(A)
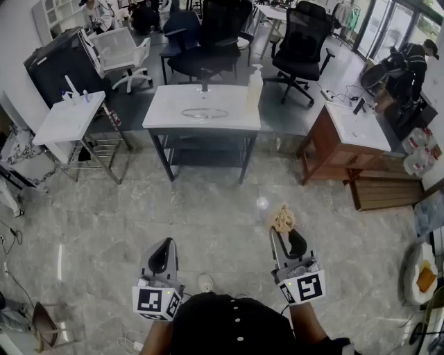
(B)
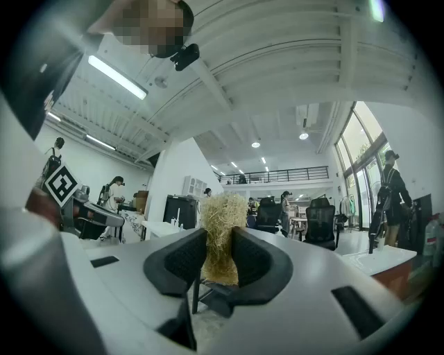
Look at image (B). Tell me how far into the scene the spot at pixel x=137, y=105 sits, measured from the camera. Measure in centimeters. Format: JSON {"value_cm": 164}
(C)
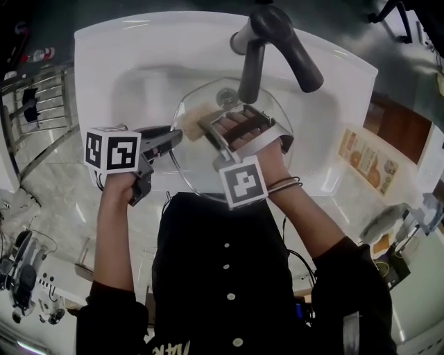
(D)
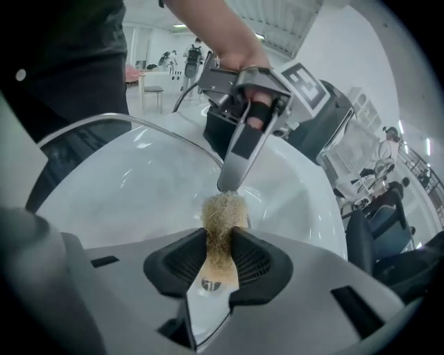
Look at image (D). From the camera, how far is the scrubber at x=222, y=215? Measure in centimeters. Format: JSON {"value_cm": 10}
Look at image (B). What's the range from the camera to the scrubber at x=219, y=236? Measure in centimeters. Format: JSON {"value_cm": 9}
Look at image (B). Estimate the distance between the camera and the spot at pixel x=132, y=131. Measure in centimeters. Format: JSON {"value_cm": 244}
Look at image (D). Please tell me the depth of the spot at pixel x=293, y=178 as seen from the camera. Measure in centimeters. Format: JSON {"value_cm": 21}
